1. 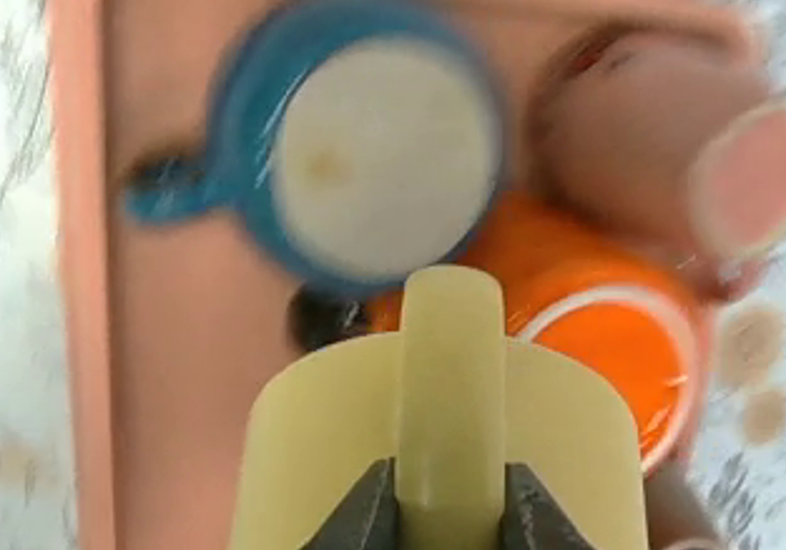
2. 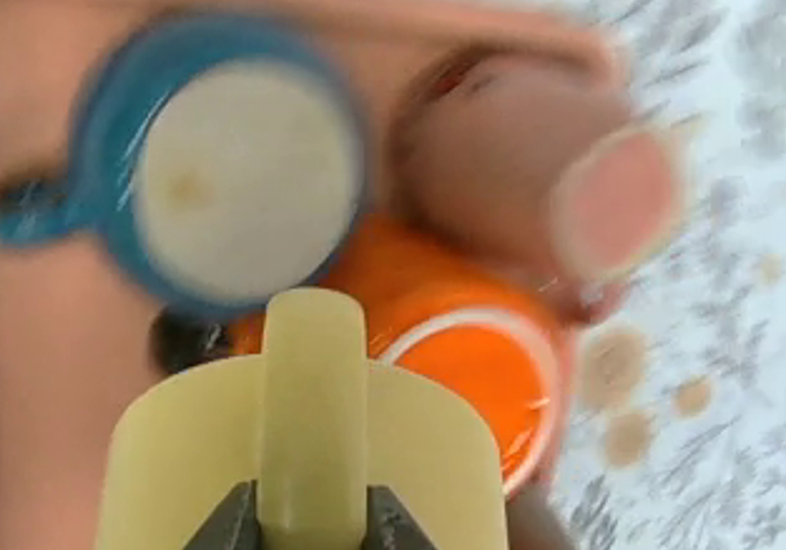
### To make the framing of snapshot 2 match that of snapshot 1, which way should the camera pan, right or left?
left

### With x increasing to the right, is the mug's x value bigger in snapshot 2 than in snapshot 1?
no

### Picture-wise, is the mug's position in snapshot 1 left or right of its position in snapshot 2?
right

